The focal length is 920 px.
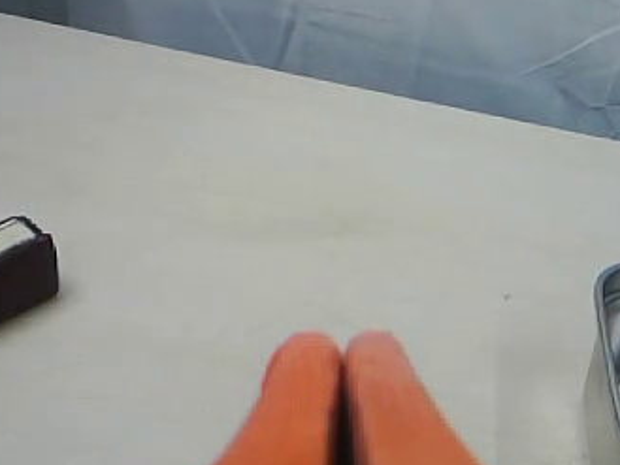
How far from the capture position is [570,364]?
0.46m

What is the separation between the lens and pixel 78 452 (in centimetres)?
37.1

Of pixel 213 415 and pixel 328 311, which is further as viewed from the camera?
pixel 328 311

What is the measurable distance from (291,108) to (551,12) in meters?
0.24

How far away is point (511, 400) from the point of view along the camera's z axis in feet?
1.43

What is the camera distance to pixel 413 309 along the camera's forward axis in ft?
1.57

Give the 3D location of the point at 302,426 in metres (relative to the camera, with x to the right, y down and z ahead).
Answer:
(-0.001, 0.019, 0.093)

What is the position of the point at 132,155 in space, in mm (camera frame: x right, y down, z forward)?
(-109, -48, 569)

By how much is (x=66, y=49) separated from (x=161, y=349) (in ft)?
1.11

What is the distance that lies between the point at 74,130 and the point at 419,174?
8.75 inches

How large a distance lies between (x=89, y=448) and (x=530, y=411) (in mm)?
194

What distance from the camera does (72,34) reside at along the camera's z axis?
0.71 m

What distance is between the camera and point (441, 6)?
2.437 feet

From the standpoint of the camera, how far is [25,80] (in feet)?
2.08

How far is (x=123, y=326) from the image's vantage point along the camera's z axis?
0.44 metres

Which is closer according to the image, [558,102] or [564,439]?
[564,439]

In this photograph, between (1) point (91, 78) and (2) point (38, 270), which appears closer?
(2) point (38, 270)

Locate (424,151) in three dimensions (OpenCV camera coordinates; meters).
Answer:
(0.079, -0.056, 0.634)

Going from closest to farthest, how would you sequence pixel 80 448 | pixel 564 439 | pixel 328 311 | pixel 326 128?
pixel 80 448 < pixel 564 439 < pixel 328 311 < pixel 326 128

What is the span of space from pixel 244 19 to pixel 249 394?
0.45 m

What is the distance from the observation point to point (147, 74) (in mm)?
673

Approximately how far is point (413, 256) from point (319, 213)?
62 millimetres

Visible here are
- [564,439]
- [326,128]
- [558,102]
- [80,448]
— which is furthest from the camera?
[558,102]
